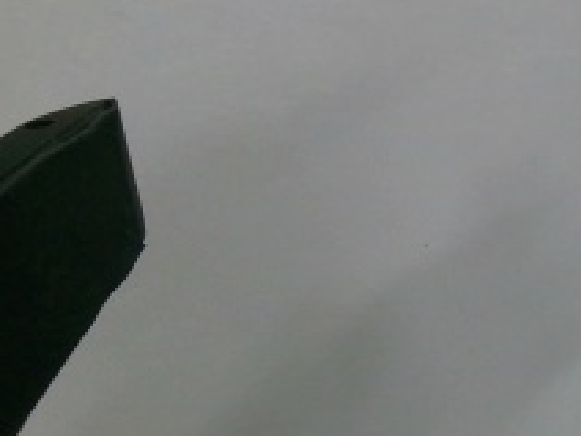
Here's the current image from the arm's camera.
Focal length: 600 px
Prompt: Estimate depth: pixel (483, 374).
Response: About 5.7 inches.

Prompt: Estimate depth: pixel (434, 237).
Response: About 6.5 inches.

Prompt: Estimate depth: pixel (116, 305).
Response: About 6.5 inches.

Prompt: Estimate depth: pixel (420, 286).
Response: About 6.2 inches.

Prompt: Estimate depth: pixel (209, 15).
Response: About 8.3 inches.

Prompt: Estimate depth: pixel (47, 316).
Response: About 3.0 inches.

